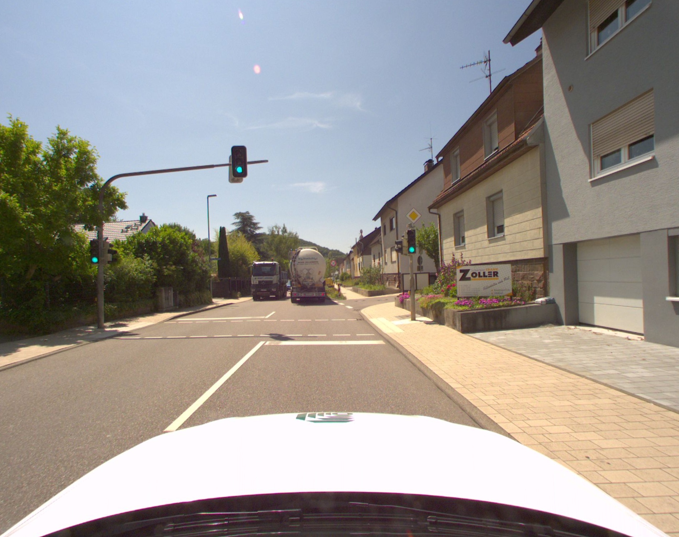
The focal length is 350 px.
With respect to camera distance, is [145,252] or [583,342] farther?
[145,252]

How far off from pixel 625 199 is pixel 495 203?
224 inches

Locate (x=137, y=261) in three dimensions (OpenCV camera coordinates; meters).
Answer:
(-10.55, -0.34, 17.49)

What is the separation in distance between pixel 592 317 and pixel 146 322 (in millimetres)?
15141

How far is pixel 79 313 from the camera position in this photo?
39.0 feet

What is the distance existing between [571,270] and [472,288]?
96.1 inches

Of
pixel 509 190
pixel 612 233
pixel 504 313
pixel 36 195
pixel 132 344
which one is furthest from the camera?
pixel 36 195

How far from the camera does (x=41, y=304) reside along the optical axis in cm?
1056

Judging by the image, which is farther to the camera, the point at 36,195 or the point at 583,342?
the point at 36,195

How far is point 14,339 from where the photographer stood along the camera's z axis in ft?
30.9

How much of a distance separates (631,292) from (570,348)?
7.79 feet

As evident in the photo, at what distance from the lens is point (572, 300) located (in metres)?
9.39

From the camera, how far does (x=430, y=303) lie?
12163 millimetres

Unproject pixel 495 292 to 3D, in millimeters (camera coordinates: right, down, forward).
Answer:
(4509, 715, 10428)

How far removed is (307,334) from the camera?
396 inches

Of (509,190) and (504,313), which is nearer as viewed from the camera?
(504,313)

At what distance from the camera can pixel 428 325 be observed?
35.6 ft

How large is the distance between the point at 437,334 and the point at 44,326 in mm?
11892

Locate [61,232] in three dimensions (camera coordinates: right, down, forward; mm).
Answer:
(-8756, -1099, 10436)

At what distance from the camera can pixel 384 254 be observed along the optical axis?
35.8 m

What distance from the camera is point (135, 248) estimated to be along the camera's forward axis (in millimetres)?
18217

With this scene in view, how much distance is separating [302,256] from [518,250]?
1436 centimetres

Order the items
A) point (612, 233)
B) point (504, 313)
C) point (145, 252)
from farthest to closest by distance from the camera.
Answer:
point (145, 252) > point (504, 313) > point (612, 233)
